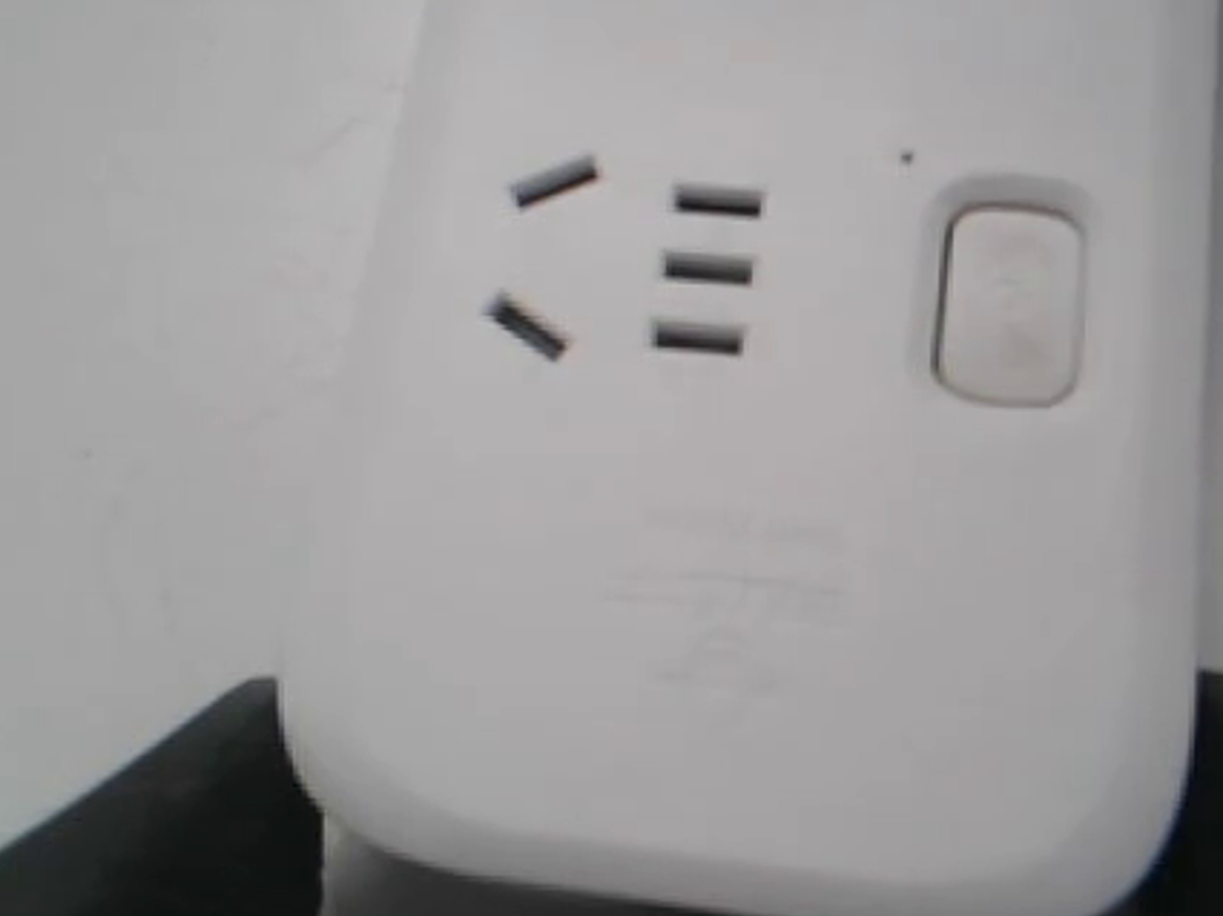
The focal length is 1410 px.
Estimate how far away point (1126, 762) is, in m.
0.10
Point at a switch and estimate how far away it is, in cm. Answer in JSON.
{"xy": [1011, 305], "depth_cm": 10.6}
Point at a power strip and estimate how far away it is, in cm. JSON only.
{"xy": [750, 581], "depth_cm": 9.9}
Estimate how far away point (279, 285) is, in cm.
15.1
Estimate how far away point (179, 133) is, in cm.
15.8
